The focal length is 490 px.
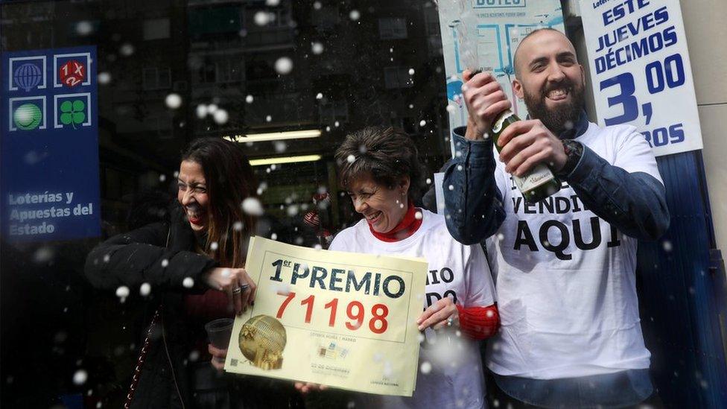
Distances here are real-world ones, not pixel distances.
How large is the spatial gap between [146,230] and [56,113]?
1346 mm

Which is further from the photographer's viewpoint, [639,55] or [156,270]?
[639,55]

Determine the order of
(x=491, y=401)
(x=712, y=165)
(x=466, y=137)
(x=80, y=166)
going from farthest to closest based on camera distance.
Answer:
(x=80, y=166) → (x=712, y=165) → (x=491, y=401) → (x=466, y=137)

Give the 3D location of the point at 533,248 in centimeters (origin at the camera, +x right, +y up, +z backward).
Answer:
(59, -15, -170)

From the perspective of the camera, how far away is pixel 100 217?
2.64 m

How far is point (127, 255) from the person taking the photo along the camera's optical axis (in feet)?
5.49

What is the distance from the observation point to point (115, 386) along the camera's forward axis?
2.64m

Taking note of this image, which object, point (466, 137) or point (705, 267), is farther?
point (705, 267)

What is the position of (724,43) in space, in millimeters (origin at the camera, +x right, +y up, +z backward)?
(1681, 749, -2297)

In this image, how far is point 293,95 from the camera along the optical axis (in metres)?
2.78

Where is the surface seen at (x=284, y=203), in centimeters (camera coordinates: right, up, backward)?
(-41, 1, -258)

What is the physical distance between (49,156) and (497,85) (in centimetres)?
240

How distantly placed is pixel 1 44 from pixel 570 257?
3.07 meters

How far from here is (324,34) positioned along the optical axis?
282 centimetres

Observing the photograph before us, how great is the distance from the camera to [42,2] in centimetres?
278

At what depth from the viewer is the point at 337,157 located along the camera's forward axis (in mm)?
2018

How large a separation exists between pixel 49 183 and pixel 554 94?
2528 millimetres

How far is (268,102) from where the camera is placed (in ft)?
9.10

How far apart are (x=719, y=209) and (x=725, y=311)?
45 centimetres

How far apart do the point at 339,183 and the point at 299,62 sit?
2.87 ft

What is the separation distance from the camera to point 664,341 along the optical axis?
222 cm

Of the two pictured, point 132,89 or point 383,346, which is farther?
point 132,89

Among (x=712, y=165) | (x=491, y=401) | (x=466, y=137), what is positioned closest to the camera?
(x=466, y=137)
